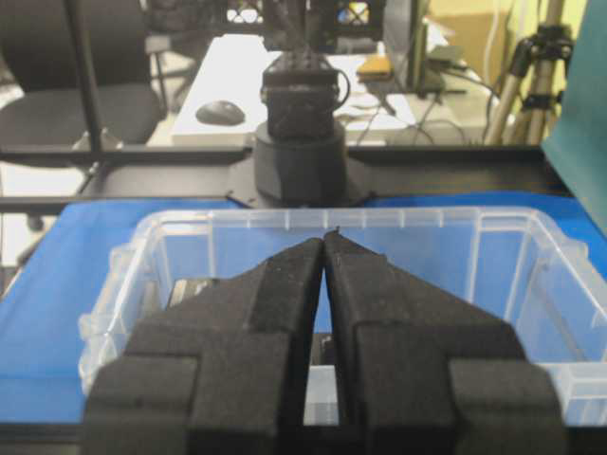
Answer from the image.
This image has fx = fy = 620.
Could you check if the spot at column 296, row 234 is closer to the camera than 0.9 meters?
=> Yes
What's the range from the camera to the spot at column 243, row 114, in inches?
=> Somewhere near 44.9 inches.
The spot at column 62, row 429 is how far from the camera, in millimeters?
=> The depth is 487 millimeters.
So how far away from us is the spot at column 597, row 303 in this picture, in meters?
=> I'd say 0.371 meters.
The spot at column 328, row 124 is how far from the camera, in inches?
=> Around 29.1 inches.
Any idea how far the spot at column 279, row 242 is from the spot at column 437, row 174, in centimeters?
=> Around 42.9 centimeters, point to point.
